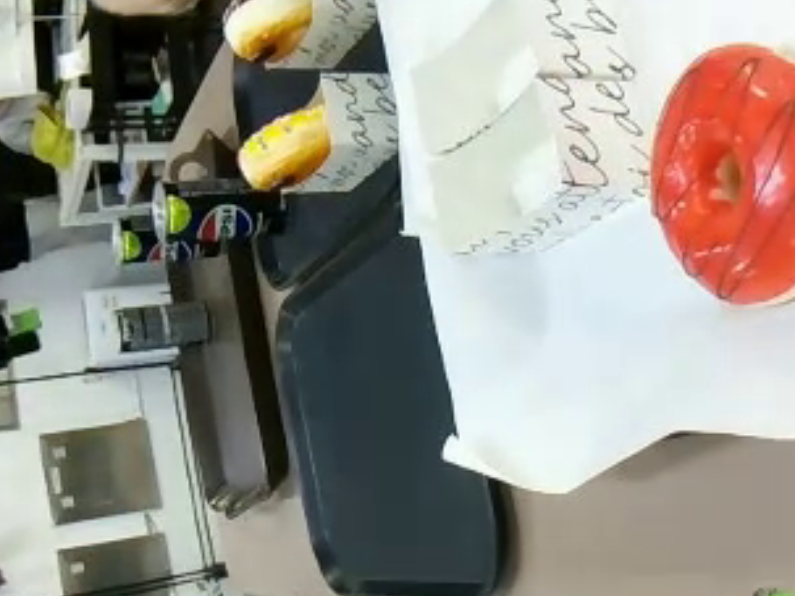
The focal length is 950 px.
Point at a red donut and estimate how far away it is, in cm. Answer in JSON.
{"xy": [754, 171], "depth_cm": 31.7}
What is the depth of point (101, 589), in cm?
406.8
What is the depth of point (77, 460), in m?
4.136
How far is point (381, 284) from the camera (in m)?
0.679
